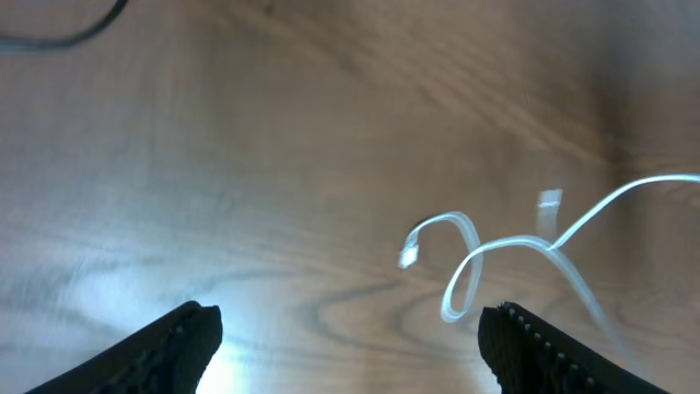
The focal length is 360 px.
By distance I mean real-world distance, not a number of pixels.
<question>Judging from the image, how far is point (271, 275) from point (529, 104)?</question>
<answer>It comes to 33.6 centimetres.</answer>
<question>Checking: how far is point (636, 361) from my camera right now?</question>
<answer>Somewhere near 59.5 centimetres.</answer>
<question>Is point (271, 275) less than 60 centimetres from the camera?</question>
<answer>Yes.</answer>
<question>Compute the depth of point (663, 55) in camera coordinates.</question>
<answer>Depth: 49.5 centimetres.</answer>
<question>Could you estimate how far point (555, 204) is from the camera?</question>
<answer>That's 44.7 centimetres.</answer>
<question>Pick the farther one: point (112, 208) or point (657, 108).</question>
<answer>I'd go with point (657, 108).</answer>
<question>Tell me if point (529, 104) is nearer to the camera than 60 centimetres.</question>
<answer>Yes.</answer>
<question>How far is point (657, 108) located from point (112, 208)?</question>
<answer>That's roughly 68.0 centimetres.</answer>
